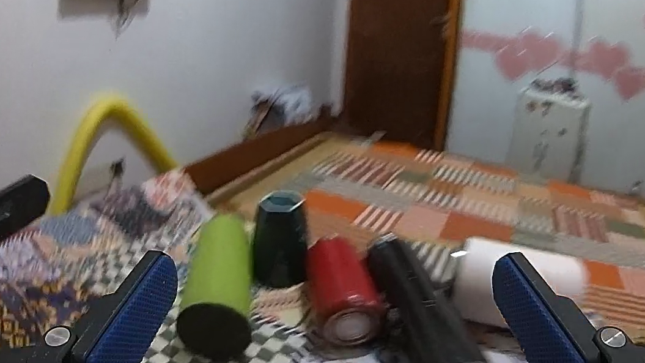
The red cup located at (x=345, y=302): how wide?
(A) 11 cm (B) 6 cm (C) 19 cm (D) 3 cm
(B) 6 cm
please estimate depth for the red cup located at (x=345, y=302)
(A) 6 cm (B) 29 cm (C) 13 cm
(B) 29 cm
